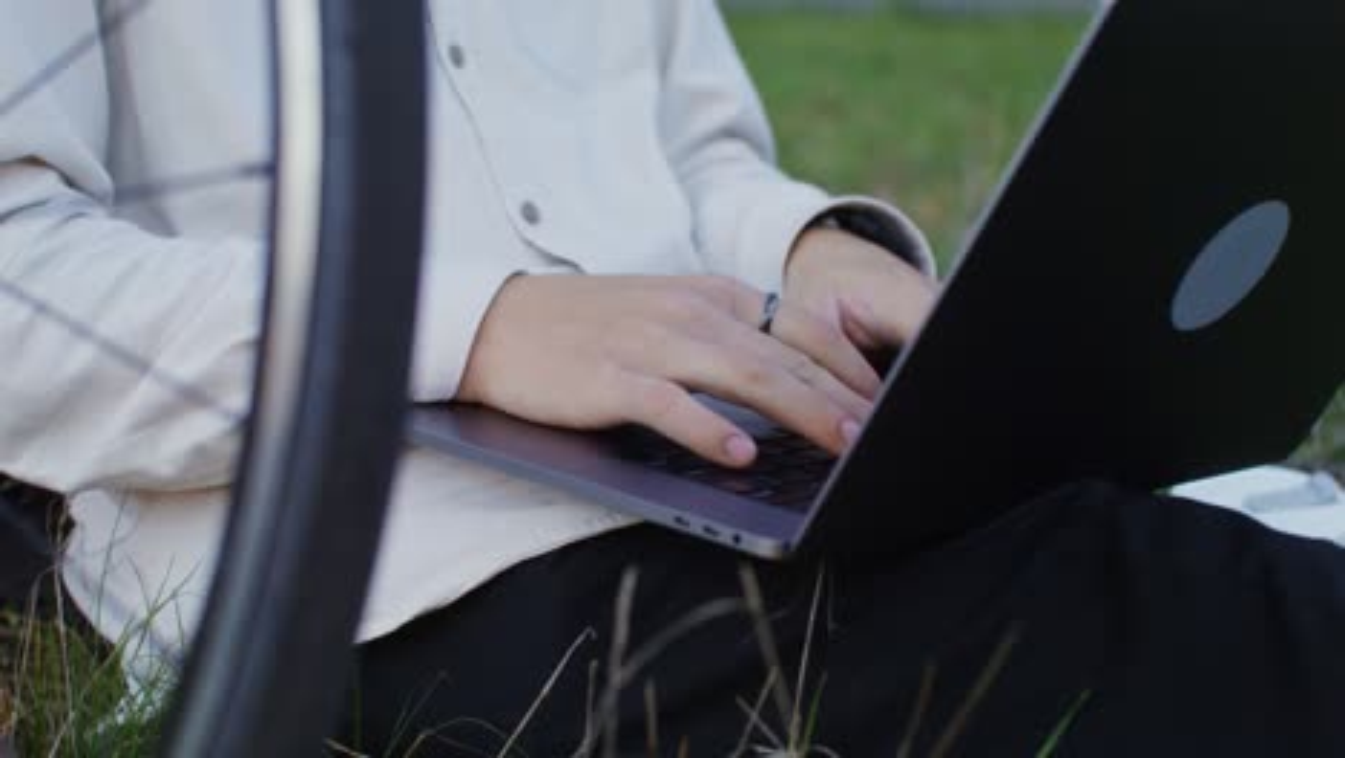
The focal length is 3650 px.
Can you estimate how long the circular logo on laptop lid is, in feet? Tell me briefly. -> Estimated 0.2 feet.
